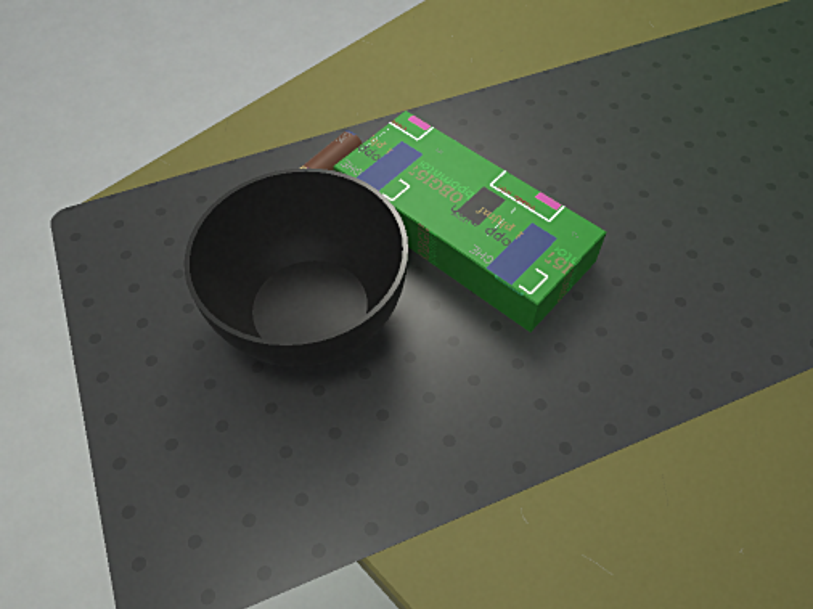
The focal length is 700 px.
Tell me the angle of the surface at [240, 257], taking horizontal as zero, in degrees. 60 degrees
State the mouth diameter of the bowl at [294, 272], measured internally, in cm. 11.7 centimeters
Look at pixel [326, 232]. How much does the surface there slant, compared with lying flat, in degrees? 58 degrees
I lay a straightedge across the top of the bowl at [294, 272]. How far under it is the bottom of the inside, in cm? 5.8 centimeters
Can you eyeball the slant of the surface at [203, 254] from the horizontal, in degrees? 83 degrees
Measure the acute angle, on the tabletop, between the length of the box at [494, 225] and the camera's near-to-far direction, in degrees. 47 degrees
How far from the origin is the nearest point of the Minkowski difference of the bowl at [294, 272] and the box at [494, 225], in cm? 2.0 centimeters
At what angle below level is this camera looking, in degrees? 57 degrees
